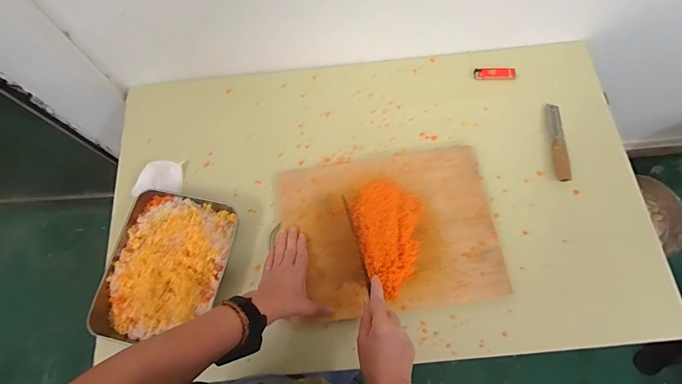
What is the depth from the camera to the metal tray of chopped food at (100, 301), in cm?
61.4
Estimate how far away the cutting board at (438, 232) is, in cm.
61.9
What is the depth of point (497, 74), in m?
0.73
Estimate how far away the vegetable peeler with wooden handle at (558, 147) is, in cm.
67.5
